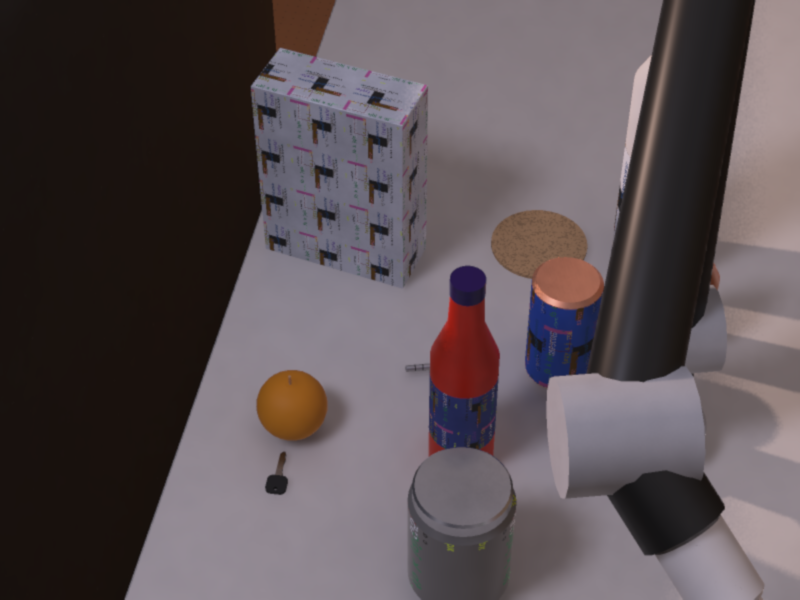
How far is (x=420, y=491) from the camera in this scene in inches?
48.60

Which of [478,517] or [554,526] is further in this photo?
[554,526]

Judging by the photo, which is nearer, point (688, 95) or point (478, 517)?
point (688, 95)

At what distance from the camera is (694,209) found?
0.955 m

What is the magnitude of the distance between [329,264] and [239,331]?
4.88 inches

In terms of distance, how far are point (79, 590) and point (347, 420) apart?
0.719 meters

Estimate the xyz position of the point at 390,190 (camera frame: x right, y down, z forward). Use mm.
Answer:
(-9, -105, 1474)

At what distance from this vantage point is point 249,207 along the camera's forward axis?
105.88 inches

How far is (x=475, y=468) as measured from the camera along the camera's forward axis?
4.102 ft

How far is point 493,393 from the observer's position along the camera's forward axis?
4.371 ft

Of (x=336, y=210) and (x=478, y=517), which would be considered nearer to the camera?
(x=478, y=517)

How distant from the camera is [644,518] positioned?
91.7 centimetres

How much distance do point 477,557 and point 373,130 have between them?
1.380ft

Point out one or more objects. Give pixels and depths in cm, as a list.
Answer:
- key (277, 478): 139.7 cm
- box (342, 165): 147.6 cm

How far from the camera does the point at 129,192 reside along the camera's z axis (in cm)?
200.2

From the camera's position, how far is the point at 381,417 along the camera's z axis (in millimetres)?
1450

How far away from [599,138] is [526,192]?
12.5 centimetres

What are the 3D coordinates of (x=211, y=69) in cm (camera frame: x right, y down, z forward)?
(-28.5, -34.8, 232.5)
